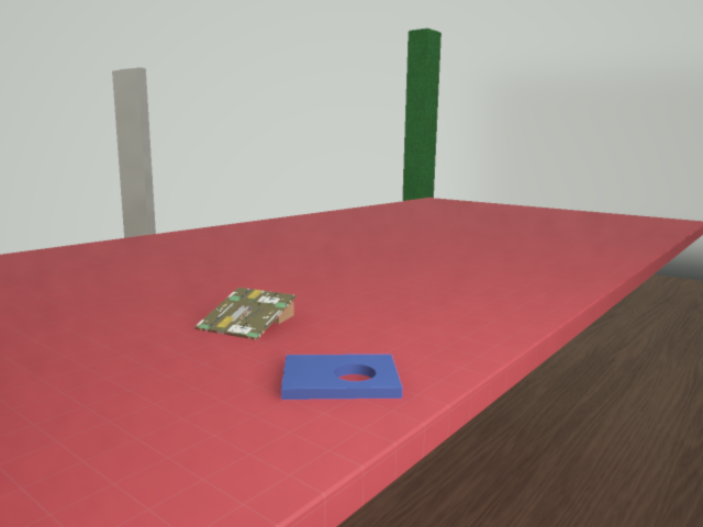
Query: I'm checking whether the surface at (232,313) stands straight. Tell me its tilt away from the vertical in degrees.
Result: 74
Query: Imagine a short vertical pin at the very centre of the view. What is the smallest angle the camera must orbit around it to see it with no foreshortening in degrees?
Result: 12
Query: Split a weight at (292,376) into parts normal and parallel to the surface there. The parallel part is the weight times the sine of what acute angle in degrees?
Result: 0
